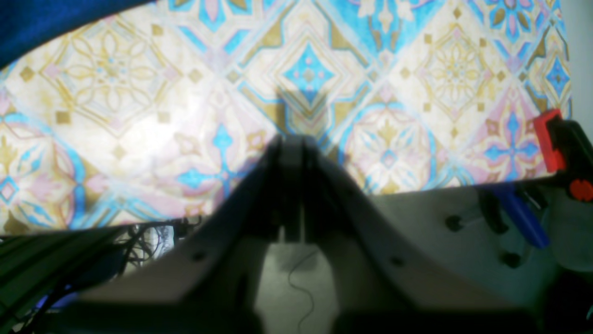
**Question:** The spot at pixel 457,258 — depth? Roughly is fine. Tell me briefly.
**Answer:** Roughly 113 cm from the viewpoint.

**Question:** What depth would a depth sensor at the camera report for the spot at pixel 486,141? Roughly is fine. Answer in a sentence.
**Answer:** It's roughly 22 cm from the lens.

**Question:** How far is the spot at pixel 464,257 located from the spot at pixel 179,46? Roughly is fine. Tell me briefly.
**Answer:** Roughly 137 cm in a straight line.

